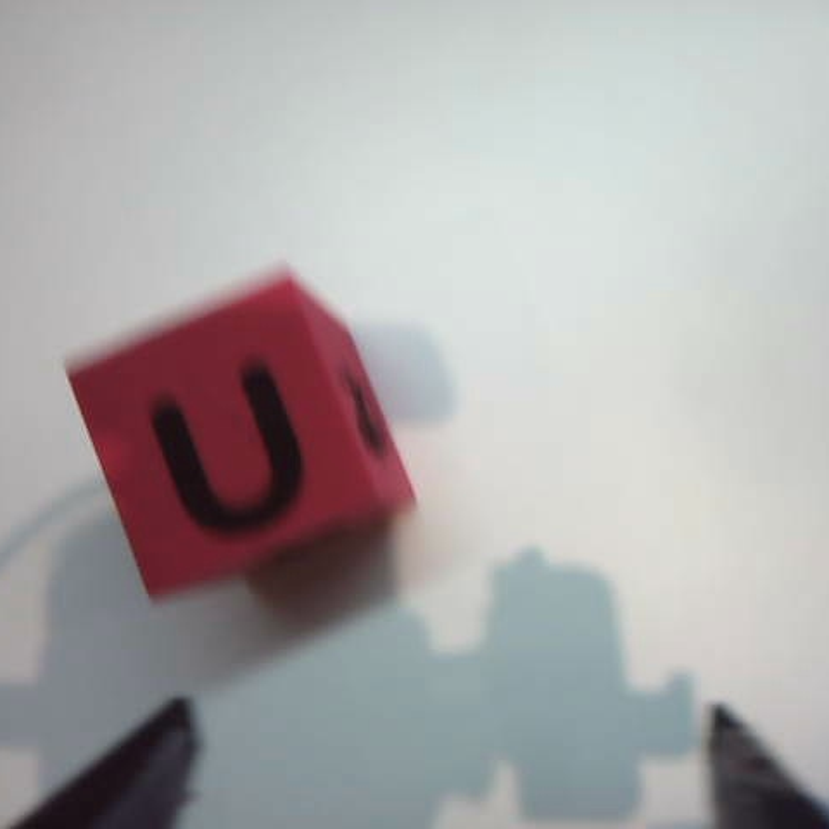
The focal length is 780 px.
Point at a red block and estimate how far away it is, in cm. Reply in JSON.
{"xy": [237, 423], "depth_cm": 15.8}
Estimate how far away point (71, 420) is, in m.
0.209
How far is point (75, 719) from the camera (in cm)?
20.4
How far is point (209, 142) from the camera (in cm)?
21.1
